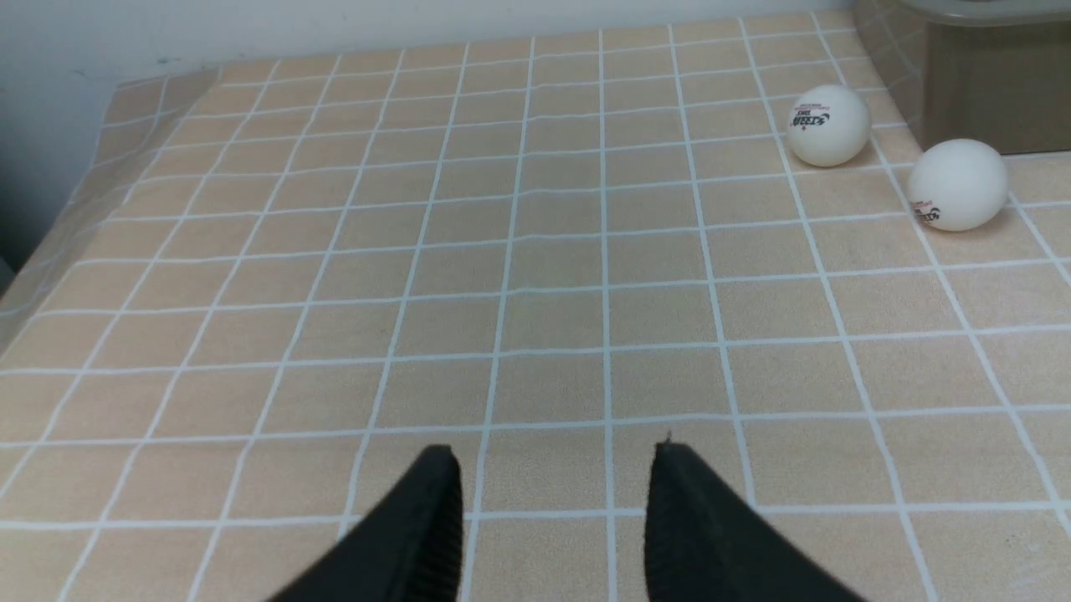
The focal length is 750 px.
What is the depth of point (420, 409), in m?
0.305
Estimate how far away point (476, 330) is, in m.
0.335
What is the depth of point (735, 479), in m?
0.267
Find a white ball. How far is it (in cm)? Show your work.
Pixel: (957, 182)
Edges: (957, 140), (957, 231)
Size in the image = 231 - 140 = 91 px
Actual size: about 3.9 cm
Distance = focal length * actual size / size in the image = 750 * 3.9 / 91 = 32.1 cm
